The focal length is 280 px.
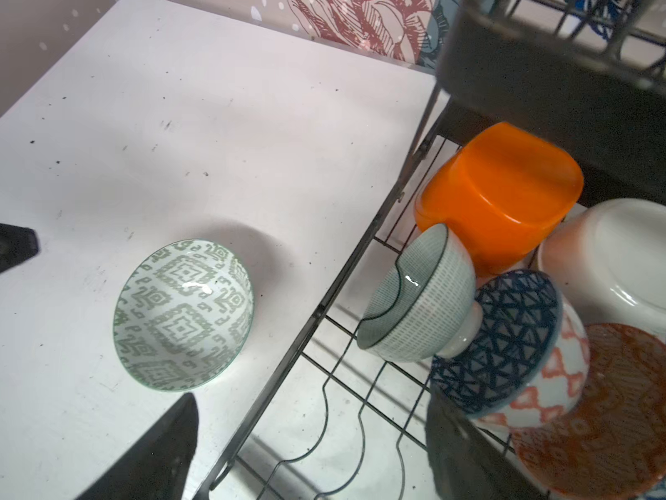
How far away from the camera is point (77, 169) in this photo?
335 mm

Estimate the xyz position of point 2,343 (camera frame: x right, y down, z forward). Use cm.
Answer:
(-33.7, 8.9, 26.3)

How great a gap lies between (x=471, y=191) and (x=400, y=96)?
8.86 inches

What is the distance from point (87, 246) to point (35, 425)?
0.167m

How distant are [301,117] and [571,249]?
0.318 meters

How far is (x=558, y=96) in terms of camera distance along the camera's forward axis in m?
0.072

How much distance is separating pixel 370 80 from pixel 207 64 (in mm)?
243

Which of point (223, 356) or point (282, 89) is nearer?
point (223, 356)

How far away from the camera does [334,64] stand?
40.7 cm

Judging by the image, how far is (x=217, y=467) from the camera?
0.229m

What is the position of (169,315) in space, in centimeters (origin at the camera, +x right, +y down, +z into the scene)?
(-16.0, 5.9, 26.4)

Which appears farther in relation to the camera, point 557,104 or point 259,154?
point 259,154

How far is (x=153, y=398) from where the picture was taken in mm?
254

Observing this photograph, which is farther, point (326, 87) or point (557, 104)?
point (326, 87)

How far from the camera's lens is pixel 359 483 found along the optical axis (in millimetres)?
238

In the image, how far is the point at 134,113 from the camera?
14.52 inches

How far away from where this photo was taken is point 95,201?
32.1 cm
